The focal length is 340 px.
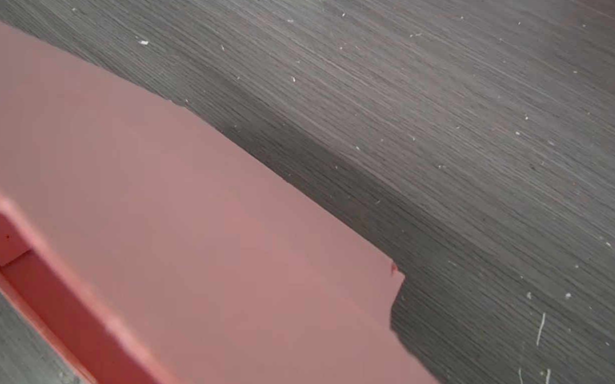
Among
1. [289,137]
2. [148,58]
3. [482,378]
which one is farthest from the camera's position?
[148,58]

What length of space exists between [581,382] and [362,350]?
160 mm

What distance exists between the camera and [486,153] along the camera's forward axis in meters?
0.216

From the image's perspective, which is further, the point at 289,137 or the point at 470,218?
the point at 289,137

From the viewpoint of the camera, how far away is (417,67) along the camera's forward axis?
24.0 cm

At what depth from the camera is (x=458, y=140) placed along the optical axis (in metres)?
0.220

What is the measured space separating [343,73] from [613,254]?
196mm

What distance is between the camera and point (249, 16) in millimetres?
261

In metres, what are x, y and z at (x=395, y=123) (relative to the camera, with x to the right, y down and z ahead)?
(0.060, -0.044, 0.225)

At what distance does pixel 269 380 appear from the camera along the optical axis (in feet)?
0.204

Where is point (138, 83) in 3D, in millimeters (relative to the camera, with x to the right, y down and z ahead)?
(-122, -75, 242)

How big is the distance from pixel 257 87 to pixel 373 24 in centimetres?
10.4

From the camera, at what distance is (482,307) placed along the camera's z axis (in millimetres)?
186

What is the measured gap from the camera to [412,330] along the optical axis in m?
0.183

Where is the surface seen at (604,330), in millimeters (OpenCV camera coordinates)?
(159, 69, 180)

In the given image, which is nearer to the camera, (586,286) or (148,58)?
(586,286)

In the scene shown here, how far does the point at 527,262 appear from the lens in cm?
19.3

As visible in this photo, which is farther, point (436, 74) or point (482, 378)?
point (436, 74)

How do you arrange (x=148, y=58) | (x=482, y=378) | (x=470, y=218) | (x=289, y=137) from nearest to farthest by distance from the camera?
(x=482, y=378) → (x=470, y=218) → (x=289, y=137) → (x=148, y=58)

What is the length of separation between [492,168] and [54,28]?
341 mm

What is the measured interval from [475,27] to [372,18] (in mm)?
80

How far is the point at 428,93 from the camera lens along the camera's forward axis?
0.762 ft

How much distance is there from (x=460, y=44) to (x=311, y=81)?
0.118 m
